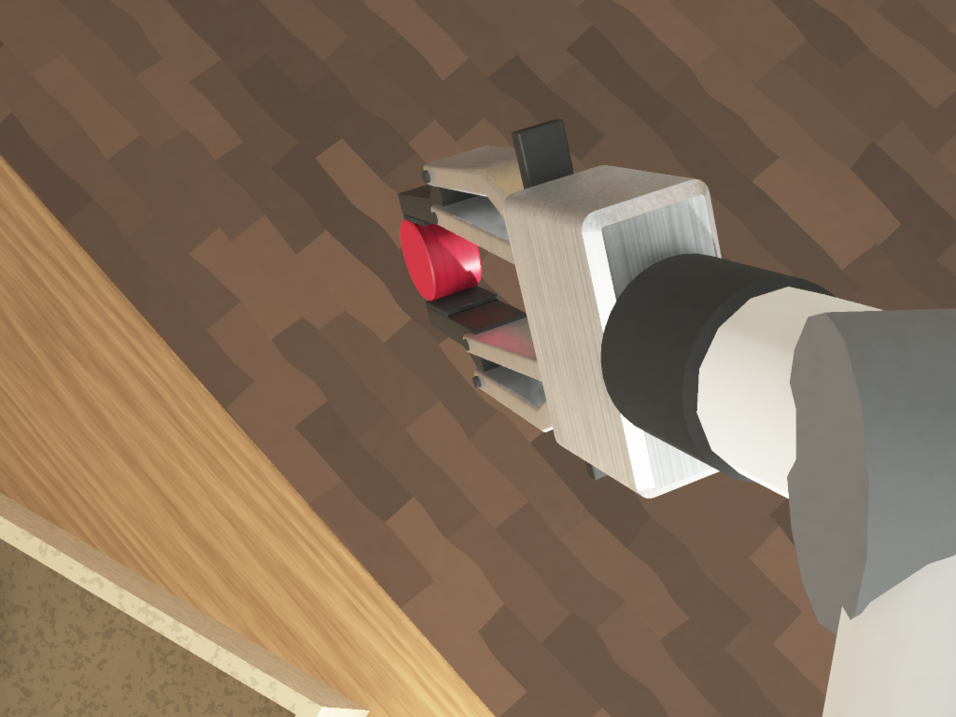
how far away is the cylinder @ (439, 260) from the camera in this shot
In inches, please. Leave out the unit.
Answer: 20.1
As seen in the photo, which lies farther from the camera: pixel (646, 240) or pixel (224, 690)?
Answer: pixel (224, 690)
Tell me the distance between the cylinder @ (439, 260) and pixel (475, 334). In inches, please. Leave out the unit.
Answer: 1.7
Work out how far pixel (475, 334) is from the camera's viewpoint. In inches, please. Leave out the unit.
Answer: 19.0
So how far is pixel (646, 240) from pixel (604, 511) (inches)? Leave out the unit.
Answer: 51.6
